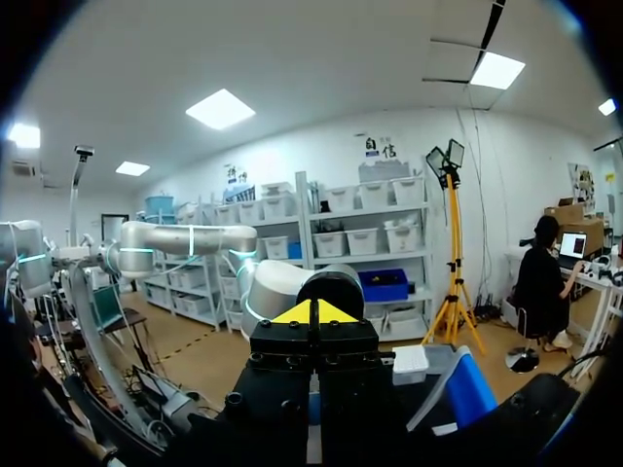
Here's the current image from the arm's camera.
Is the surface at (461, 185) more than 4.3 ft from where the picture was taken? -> yes
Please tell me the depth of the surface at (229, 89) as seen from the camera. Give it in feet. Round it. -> 5 ft
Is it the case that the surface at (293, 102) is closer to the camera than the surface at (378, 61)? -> no
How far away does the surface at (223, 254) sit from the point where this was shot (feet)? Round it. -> 2 ft
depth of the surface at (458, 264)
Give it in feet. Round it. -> 5 ft
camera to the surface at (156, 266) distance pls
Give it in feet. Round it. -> 10 ft
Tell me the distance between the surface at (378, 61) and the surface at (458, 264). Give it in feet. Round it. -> 6 ft
